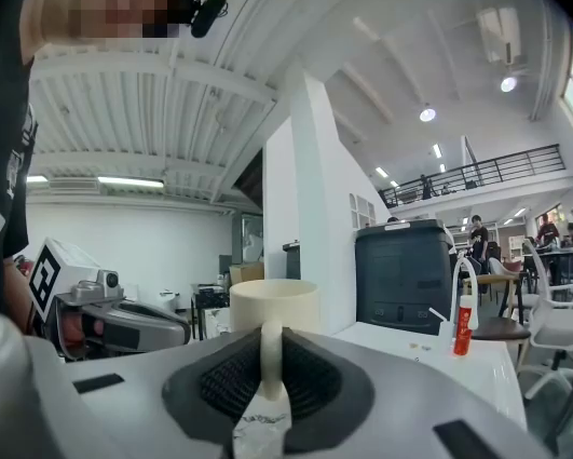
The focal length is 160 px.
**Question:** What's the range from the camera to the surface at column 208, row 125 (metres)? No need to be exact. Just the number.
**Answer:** 1.8

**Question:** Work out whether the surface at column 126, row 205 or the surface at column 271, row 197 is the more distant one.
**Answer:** surface at column 126, row 205

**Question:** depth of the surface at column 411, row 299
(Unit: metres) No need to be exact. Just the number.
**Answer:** 0.7

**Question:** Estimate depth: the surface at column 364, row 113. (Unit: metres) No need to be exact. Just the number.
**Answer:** 4.1

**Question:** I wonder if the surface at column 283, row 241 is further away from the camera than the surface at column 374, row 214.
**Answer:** No

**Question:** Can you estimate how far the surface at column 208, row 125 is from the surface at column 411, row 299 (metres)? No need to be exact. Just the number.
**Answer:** 2.7

